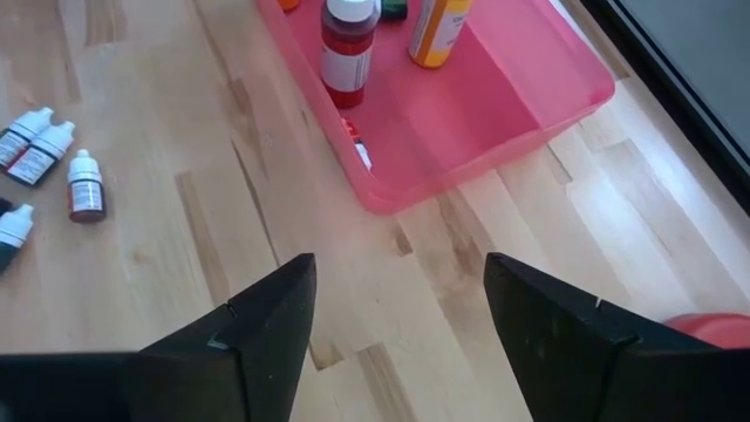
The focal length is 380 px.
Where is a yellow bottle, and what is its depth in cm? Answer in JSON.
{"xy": [438, 35], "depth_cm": 28.5}
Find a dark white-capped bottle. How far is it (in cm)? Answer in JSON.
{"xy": [29, 124], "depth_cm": 24.4}
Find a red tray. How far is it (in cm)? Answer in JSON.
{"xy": [454, 118], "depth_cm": 30.5}
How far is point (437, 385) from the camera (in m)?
0.23
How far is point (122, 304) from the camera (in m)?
0.23
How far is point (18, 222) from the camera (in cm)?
22.4
